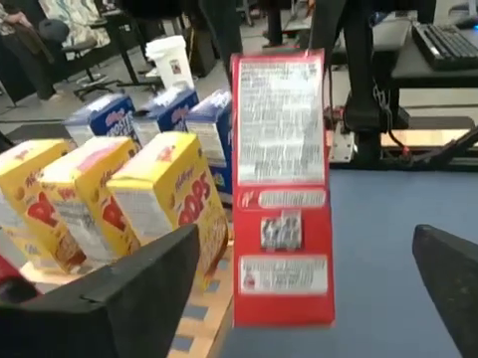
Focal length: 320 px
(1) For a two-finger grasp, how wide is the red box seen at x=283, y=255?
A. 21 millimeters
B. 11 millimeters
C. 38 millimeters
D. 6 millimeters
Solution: C. 38 millimeters
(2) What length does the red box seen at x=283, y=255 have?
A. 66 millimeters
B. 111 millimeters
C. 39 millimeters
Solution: B. 111 millimeters
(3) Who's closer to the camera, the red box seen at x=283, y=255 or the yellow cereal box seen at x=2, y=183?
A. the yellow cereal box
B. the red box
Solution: B. the red box
